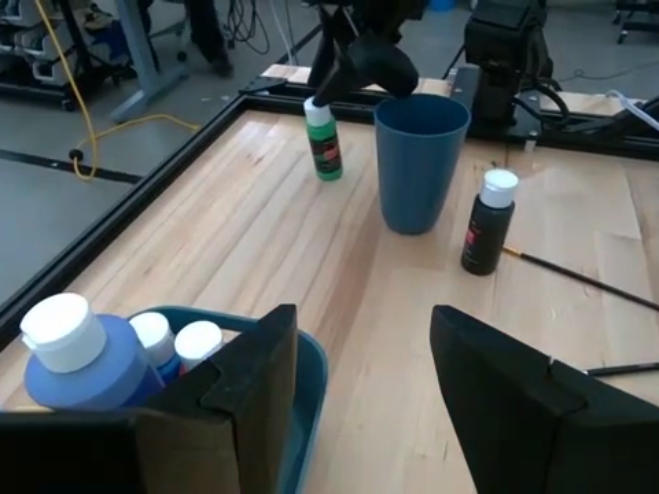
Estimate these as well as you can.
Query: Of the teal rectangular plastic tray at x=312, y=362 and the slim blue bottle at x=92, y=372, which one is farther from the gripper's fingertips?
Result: The teal rectangular plastic tray.
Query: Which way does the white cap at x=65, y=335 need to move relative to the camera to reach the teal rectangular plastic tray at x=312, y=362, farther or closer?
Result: Farther.
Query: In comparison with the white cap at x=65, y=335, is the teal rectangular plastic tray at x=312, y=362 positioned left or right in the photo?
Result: Right.
